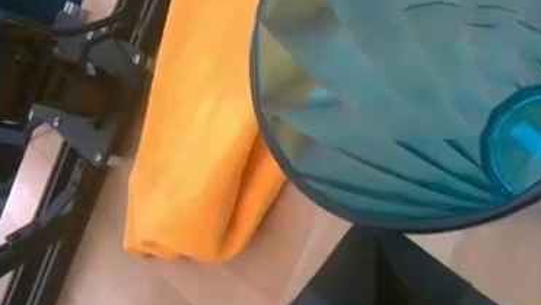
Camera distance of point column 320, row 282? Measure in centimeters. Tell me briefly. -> Somewhere near 7.2 centimetres.
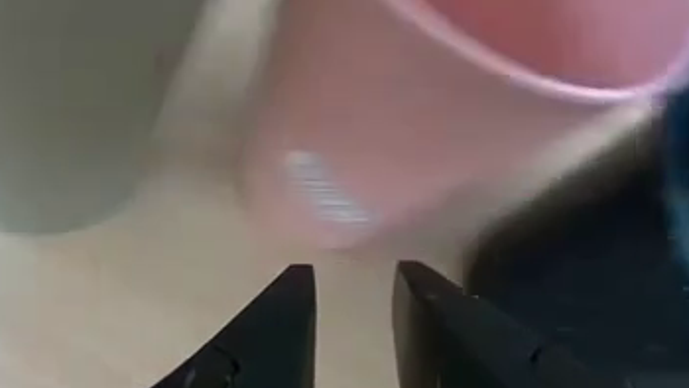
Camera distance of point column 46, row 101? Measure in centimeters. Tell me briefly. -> Somewhere near 10.9 centimetres.
